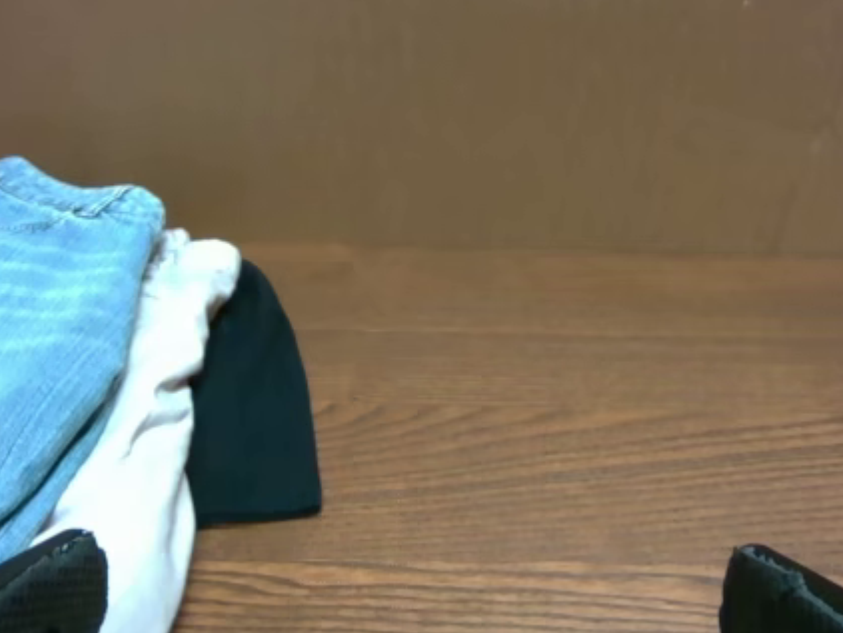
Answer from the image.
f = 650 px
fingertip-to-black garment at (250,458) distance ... 260 mm.
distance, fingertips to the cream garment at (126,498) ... 218 mm.
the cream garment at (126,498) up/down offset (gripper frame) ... Down 107 mm.
